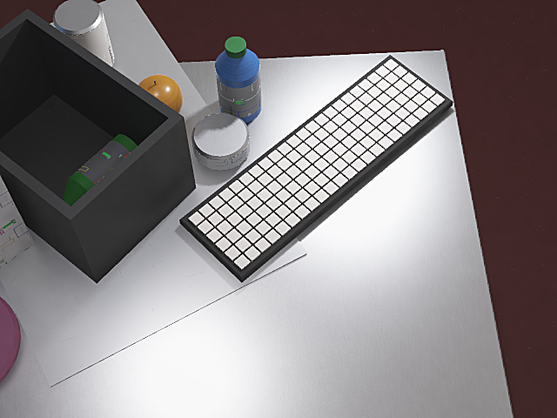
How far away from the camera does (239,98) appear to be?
131.8 centimetres

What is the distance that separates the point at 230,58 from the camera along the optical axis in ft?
4.179

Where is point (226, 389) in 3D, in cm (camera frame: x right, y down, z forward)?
(-6.6, 23.0, 115.0)

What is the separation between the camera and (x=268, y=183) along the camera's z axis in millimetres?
1290

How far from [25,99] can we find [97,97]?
14.2 centimetres

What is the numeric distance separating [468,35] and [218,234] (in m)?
1.263

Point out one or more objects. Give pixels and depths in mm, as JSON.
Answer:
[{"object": "keyboard", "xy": [314, 167], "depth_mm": 1302}, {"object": "can", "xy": [221, 141], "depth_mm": 1306}]

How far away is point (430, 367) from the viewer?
3.810 ft

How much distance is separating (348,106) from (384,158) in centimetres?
10.5

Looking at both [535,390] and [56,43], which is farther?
[535,390]

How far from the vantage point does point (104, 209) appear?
1133 mm

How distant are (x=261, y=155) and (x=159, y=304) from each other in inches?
10.61

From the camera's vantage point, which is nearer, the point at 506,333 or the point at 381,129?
the point at 381,129

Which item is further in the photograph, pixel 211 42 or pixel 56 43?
pixel 211 42

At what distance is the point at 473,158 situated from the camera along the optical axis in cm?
207.8

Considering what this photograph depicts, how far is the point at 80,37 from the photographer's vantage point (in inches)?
52.30

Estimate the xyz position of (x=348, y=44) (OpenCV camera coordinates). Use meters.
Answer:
(0.176, -0.412, 2.263)

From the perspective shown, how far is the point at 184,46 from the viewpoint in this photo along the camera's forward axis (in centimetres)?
226.9
